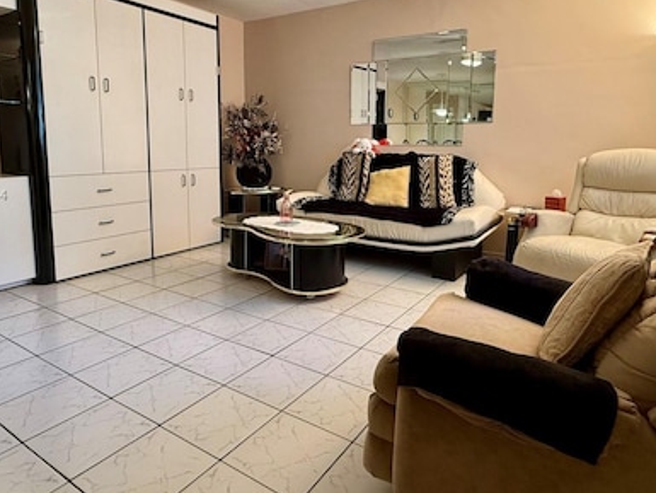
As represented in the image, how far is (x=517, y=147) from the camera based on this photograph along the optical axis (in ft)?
12.4

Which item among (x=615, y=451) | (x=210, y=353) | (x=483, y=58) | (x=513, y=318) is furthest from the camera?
(x=483, y=58)

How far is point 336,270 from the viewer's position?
308cm

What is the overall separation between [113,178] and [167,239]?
80 cm

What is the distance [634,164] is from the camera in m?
2.92

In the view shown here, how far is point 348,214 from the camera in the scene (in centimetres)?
380

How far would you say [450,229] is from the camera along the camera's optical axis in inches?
133

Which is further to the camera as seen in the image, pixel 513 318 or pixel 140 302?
pixel 140 302

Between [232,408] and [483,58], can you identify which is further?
[483,58]

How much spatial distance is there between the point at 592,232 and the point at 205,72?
12.0 ft

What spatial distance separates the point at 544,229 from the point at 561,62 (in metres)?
1.49

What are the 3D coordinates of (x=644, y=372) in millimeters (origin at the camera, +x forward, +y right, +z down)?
(968, 691, 267)

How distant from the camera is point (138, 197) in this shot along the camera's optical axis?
12.5 ft

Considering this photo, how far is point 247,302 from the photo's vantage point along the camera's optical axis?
9.94 ft

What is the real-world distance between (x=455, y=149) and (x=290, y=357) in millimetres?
2755

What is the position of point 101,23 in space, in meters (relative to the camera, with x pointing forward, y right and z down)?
(3.25, -1.80, -1.78)

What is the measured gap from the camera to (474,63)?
3.81 metres

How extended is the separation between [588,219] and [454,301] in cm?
190

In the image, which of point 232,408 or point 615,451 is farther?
point 232,408

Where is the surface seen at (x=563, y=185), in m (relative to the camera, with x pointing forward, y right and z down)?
(3.63, 2.02, -0.55)

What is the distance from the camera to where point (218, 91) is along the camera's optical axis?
14.1ft

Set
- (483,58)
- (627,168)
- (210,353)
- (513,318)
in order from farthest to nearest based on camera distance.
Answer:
(483,58) → (627,168) → (210,353) → (513,318)

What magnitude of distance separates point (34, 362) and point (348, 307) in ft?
5.73
